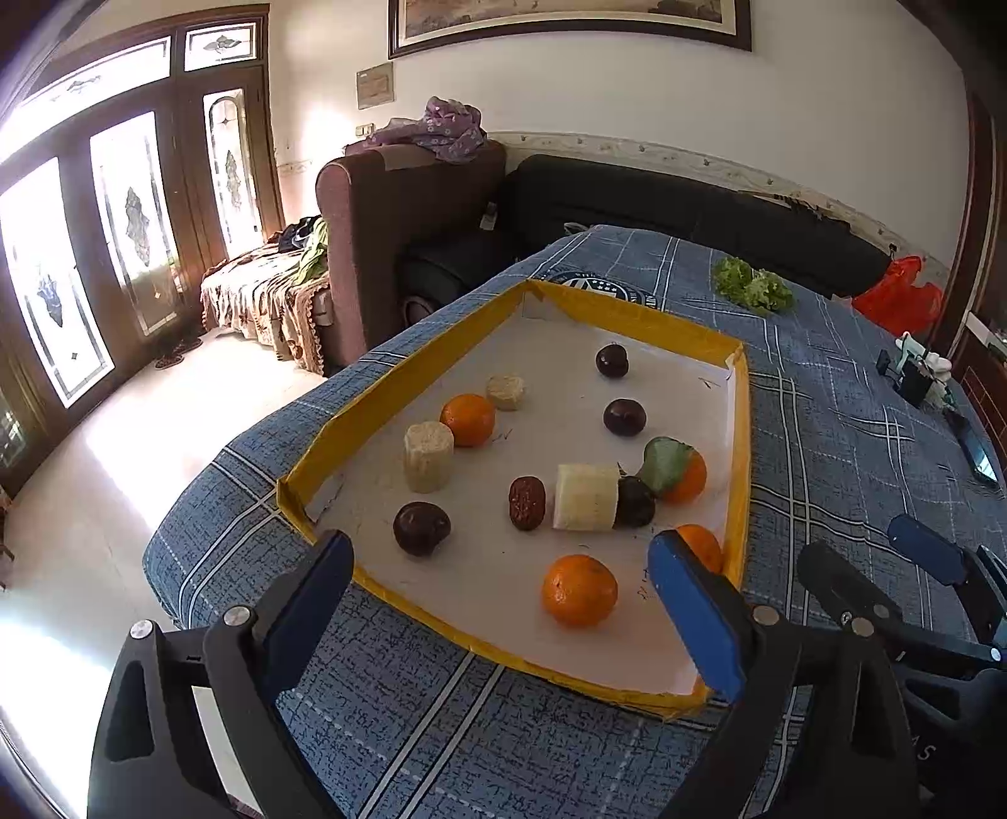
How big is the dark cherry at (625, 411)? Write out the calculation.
Actual size ≈ 2.6 cm
Edges: (622, 436), (627, 398)
Size in pixels = √((627 - 622)² + (436 - 398)²) = 38 px
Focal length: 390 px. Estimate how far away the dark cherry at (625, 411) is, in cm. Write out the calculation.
Depth = focal length · actual size / size in pixels = 390 · 2.6 / 38 = 26.7 cm
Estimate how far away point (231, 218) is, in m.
2.090
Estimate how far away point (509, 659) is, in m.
0.118
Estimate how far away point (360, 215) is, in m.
1.068
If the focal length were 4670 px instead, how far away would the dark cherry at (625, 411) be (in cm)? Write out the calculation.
Depth = focal length · actual size / size in pixels = 4670 · 2.6 / 38 = 319.5 cm
